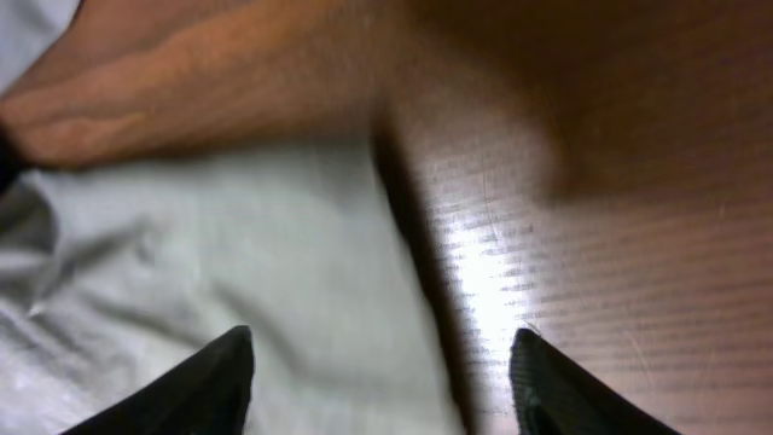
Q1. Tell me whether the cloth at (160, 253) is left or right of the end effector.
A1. Left.

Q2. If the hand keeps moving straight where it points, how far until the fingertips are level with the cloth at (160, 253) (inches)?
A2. 3.9 in.

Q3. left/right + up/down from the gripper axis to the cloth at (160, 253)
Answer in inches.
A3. Left: 4.5 in; down: 1.1 in.

